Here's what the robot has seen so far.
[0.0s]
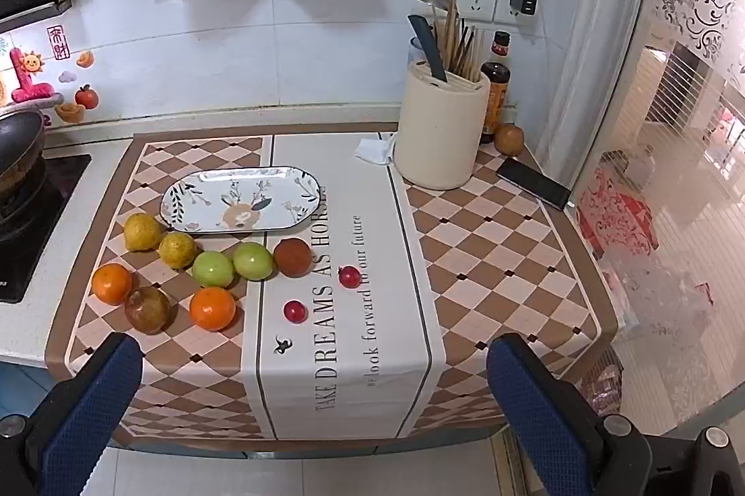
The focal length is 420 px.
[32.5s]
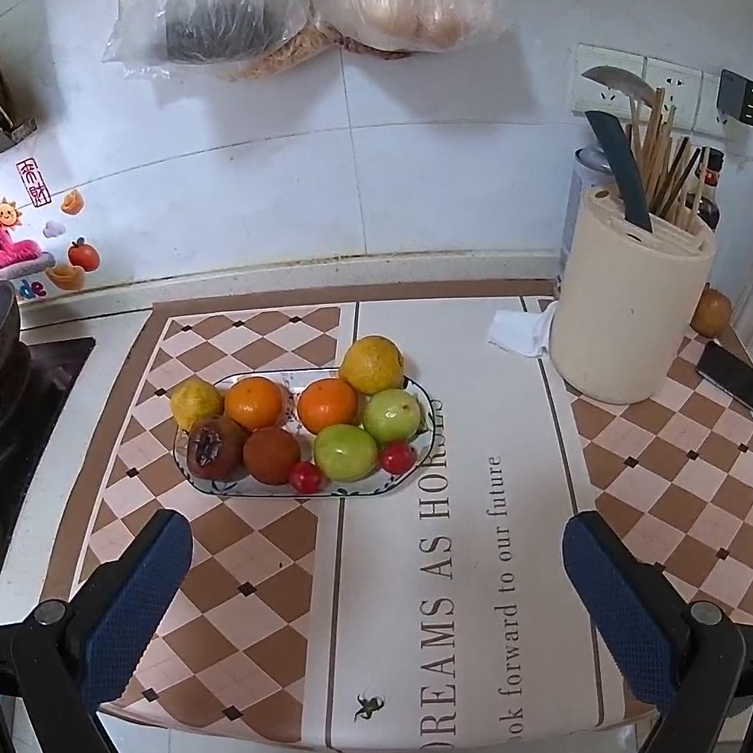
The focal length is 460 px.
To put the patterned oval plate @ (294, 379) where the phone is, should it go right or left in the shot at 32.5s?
right

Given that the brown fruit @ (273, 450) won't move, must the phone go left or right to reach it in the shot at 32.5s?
left

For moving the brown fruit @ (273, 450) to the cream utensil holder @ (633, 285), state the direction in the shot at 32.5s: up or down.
up

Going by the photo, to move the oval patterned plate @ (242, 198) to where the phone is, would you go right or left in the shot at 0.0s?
right

